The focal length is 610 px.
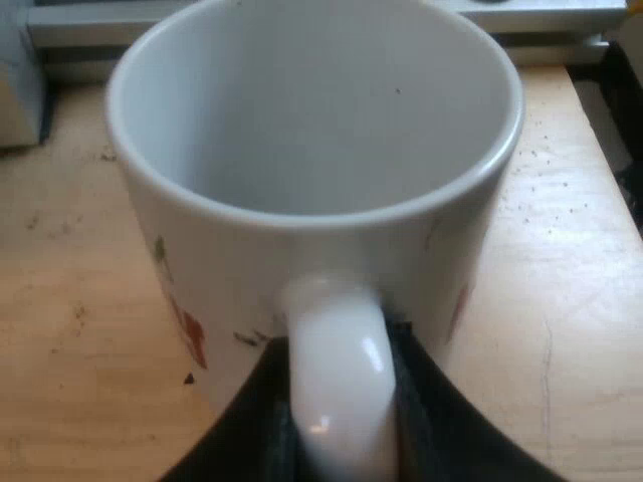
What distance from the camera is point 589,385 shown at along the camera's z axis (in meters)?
0.200

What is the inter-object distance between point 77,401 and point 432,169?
126mm

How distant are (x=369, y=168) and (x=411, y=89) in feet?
0.089

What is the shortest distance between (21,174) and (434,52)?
0.164m

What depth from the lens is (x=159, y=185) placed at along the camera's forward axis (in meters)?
0.107

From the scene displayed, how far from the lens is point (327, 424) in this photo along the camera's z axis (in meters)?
0.087

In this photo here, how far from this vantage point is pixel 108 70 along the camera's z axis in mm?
248

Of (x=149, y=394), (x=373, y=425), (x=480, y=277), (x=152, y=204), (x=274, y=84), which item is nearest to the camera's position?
(x=373, y=425)

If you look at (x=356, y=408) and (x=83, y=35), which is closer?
(x=356, y=408)

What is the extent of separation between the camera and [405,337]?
10.1cm

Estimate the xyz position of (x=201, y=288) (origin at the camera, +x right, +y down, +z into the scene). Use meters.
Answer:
(-0.024, 0.007, 0.115)

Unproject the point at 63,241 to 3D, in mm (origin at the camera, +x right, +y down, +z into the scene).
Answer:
(-93, -4, 216)

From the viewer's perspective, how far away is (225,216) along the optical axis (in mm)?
101

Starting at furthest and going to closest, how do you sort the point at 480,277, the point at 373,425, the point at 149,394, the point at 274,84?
the point at 480,277 → the point at 149,394 → the point at 274,84 → the point at 373,425

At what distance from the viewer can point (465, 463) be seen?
0.235ft

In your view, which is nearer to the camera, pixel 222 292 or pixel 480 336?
pixel 222 292

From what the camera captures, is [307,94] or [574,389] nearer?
[307,94]

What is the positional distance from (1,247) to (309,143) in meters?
0.119

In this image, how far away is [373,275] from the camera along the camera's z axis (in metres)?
0.109

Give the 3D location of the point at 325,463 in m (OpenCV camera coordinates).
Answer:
(-0.001, 0.030, 0.087)

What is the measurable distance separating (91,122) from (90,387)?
11.1 centimetres

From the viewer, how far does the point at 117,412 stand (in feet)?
0.611

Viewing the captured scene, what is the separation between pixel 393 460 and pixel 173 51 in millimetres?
98
